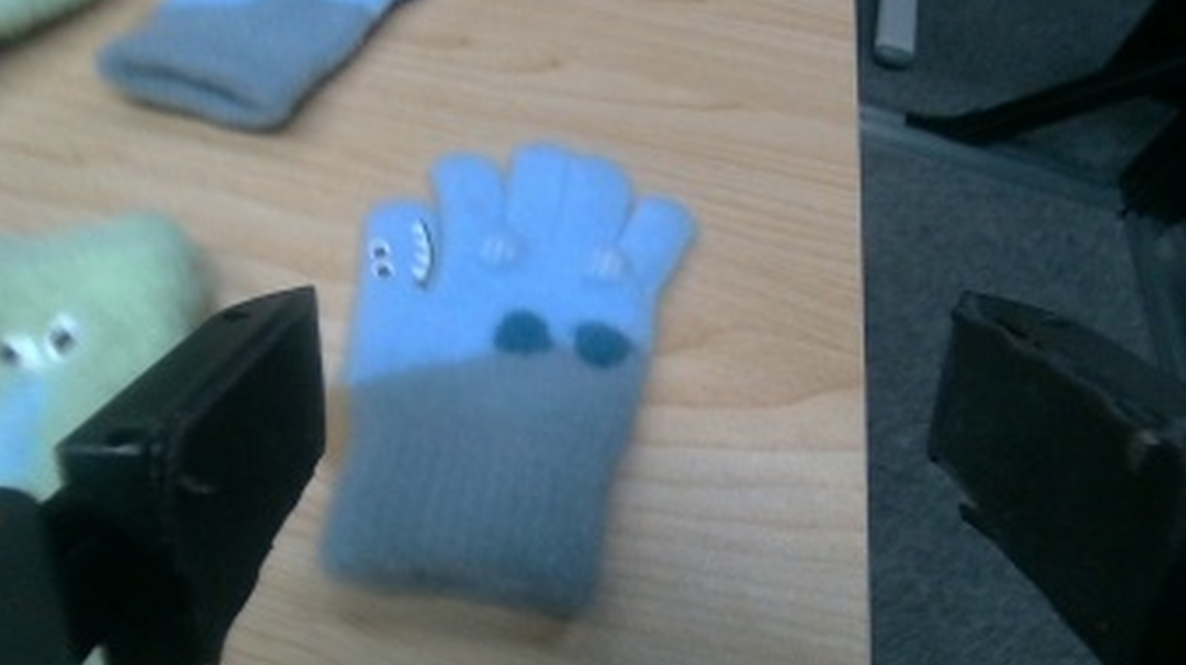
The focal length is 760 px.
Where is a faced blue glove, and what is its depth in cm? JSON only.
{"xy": [512, 386], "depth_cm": 17.4}
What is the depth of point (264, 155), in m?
0.226
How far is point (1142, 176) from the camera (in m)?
1.153
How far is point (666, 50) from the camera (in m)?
0.280
